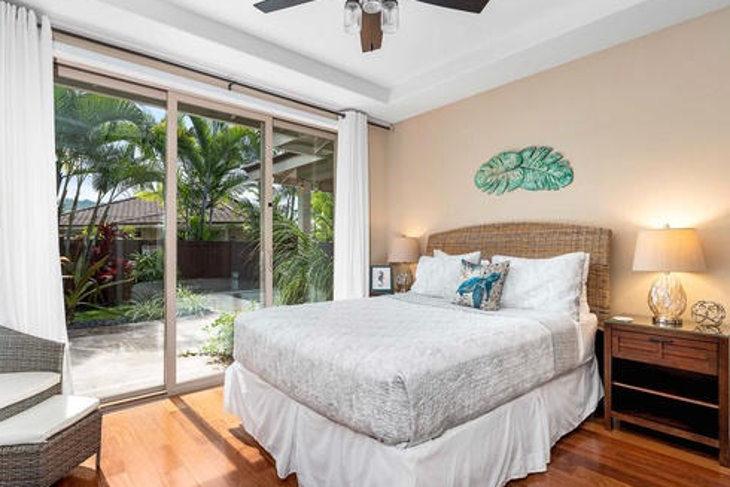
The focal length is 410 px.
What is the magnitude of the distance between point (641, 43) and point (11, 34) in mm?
4081

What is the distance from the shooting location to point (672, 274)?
277 centimetres

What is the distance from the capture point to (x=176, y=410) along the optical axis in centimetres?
290

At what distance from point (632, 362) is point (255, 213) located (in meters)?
3.28

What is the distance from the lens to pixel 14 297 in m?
2.34

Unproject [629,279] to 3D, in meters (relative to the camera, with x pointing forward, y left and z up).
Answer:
(3.01, -1.93, -0.27)

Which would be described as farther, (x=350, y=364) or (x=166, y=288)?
(x=166, y=288)

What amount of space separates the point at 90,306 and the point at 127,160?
1156 mm

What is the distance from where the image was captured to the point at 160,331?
3270 mm

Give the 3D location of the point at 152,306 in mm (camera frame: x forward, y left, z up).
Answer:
(3243, 1736, -516)

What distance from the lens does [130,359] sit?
10.3 ft

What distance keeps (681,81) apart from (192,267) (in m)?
3.87

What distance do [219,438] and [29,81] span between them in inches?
97.8

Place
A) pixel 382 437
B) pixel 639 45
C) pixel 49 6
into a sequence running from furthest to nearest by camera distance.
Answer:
pixel 639 45 → pixel 49 6 → pixel 382 437

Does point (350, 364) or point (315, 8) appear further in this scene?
point (315, 8)

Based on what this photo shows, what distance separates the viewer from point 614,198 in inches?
122

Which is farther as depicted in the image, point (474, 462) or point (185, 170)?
point (185, 170)

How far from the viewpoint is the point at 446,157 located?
4251mm

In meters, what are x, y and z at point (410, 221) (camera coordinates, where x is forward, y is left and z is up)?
(4.64, -0.51, 0.24)

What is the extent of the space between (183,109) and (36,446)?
2.64m

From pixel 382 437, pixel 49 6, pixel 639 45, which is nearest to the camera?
pixel 382 437

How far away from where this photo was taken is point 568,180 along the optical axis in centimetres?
332

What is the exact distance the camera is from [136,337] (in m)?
3.18
